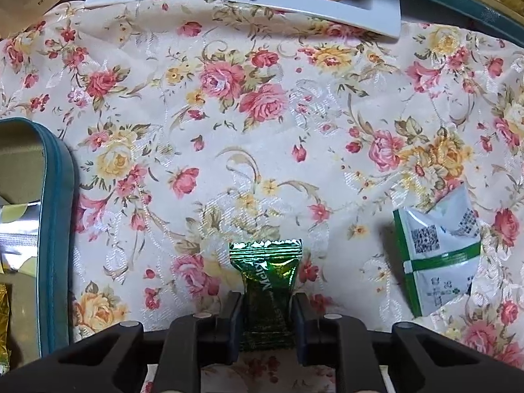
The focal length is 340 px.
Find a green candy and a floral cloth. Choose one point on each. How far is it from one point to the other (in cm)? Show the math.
Green candy: pixel (267, 284), depth ≈ 14.1 cm
Floral cloth: pixel (267, 109), depth ≈ 18.0 cm
Difference in the image plane ≈ 9.0 cm
Depth difference = 18.0 − 14.1 = 3.9 cm
Distance = √(difference in the image plane² + depth difference²) = √(9.0² + 3.9²) = 9.8 cm
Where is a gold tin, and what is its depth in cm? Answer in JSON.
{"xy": [56, 244], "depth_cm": 14.4}
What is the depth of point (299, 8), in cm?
17.6
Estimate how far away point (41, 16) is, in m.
0.180
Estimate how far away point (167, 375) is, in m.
0.068
